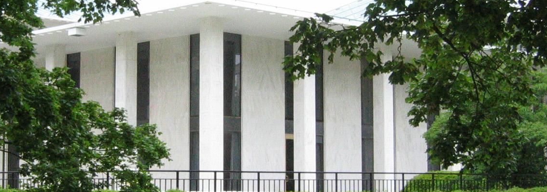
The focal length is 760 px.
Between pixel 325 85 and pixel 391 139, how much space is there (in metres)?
3.37

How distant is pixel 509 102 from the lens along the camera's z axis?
11.6 metres

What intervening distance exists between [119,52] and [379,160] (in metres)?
11.2

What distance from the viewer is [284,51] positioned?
29437 mm

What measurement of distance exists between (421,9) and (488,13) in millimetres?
812

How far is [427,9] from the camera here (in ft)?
32.4

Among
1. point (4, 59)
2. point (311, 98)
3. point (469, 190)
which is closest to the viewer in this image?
point (4, 59)

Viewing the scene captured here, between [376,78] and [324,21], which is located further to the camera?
[376,78]

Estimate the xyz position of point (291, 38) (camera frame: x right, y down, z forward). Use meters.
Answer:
(0.23, -0.76, 10.31)

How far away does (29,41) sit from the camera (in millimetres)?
11583

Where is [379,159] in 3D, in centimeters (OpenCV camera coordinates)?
(422, 255, 3085)

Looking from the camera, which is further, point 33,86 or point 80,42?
point 80,42

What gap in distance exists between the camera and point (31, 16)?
488 inches

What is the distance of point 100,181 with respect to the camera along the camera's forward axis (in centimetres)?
1791

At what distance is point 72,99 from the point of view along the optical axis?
11518mm

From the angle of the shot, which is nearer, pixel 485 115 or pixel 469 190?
pixel 485 115

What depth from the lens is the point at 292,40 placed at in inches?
421

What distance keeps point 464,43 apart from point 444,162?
1.75m

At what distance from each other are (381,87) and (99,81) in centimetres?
1144

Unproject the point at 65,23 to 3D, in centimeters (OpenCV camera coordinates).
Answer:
(-860, -299, 3092)

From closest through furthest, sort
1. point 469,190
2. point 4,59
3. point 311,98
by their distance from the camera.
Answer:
point 4,59, point 469,190, point 311,98

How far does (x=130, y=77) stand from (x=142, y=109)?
1537mm

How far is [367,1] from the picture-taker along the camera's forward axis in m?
31.3
